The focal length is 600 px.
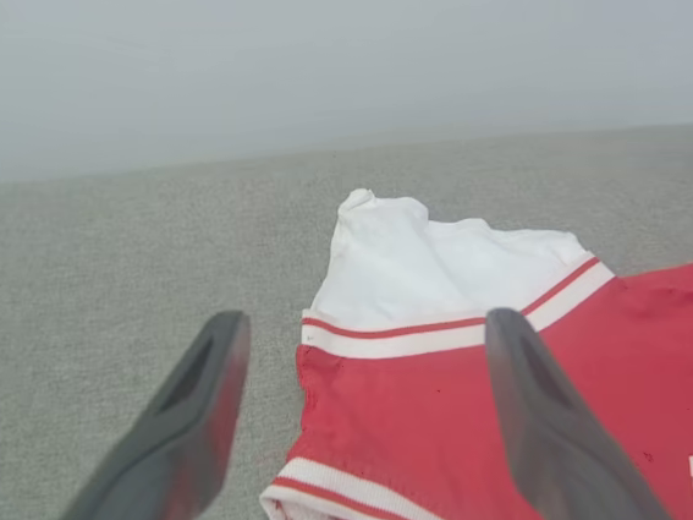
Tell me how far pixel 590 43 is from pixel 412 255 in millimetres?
455

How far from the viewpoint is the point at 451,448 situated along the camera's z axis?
9.15 inches

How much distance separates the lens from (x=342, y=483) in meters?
0.21

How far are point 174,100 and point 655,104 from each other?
0.55 meters

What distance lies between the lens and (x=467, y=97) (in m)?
0.65

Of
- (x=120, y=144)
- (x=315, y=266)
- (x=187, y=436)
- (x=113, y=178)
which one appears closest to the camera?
(x=187, y=436)

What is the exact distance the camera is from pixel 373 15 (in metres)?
0.58

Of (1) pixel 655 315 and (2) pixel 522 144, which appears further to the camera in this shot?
(2) pixel 522 144

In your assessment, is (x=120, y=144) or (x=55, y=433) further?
(x=120, y=144)

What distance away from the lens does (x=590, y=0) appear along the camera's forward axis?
1.992 feet

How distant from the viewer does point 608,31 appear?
631 mm

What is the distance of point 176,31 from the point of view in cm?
56.2

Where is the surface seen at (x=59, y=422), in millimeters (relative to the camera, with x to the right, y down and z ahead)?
(-120, 68, 255)

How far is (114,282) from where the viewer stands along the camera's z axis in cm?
32.6

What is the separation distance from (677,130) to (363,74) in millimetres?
302

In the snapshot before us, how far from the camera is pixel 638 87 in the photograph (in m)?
0.68

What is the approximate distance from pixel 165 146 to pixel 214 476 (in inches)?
23.04

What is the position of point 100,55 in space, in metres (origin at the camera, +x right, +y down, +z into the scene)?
(-0.222, -0.187, 0.566)

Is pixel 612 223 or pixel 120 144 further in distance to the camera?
pixel 120 144

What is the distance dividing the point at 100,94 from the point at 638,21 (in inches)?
21.95

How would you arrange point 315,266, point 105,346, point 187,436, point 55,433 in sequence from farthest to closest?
point 315,266
point 105,346
point 55,433
point 187,436

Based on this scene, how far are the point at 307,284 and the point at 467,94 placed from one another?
1.351 feet

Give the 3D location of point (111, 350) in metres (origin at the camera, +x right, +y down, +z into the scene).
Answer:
(-0.109, 0.042, 0.286)
